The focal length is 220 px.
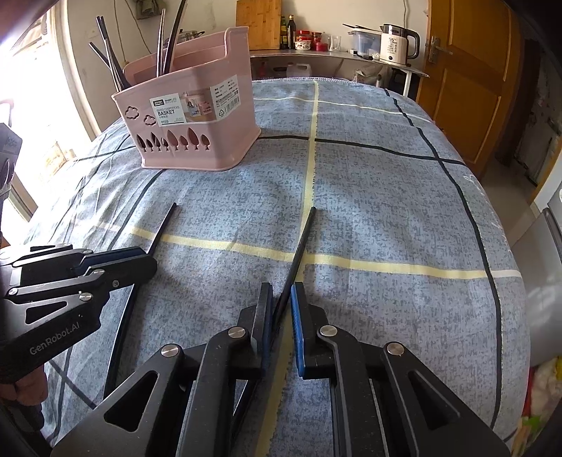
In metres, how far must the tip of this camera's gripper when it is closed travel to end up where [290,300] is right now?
0.008

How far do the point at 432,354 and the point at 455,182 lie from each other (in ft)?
0.608

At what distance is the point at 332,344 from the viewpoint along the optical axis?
7.0 centimetres

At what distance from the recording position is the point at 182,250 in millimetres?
150

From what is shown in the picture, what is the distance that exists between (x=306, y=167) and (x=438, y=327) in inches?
6.80

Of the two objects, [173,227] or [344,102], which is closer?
[173,227]

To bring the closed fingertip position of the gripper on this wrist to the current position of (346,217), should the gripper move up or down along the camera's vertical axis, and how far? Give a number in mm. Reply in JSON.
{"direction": "up", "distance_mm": 50}

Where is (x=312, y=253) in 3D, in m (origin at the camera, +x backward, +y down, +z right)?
(-0.141, 0.011, 0.022)

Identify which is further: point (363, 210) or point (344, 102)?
point (344, 102)

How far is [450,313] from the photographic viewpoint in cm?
10.5

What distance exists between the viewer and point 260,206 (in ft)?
0.556

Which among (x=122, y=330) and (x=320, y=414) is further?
(x=122, y=330)

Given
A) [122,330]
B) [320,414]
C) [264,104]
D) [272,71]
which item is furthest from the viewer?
[272,71]

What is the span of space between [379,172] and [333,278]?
0.403 ft

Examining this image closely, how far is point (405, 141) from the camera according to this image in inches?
9.06

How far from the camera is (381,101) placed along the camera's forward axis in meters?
0.329

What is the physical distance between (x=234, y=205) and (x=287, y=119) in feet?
0.555

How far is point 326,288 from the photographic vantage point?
0.412 feet

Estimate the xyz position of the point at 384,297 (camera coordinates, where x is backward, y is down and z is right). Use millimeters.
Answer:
(-119, 38, 65)

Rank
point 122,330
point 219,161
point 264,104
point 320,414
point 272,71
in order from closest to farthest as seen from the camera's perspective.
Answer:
1. point 320,414
2. point 122,330
3. point 219,161
4. point 264,104
5. point 272,71

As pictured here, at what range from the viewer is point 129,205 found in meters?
0.187

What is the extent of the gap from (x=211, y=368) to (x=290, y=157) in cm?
19.6

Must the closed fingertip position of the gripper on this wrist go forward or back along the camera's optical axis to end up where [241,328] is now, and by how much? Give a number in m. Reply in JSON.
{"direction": "back", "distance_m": 0.049}

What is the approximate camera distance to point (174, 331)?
11.4 cm

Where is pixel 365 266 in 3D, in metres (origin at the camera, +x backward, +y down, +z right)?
(-0.132, 0.020, 0.056)

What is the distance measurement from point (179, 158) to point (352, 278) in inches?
8.27

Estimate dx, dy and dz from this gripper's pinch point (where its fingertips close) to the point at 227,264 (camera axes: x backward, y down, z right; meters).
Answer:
(-0.011, -0.017, -0.036)
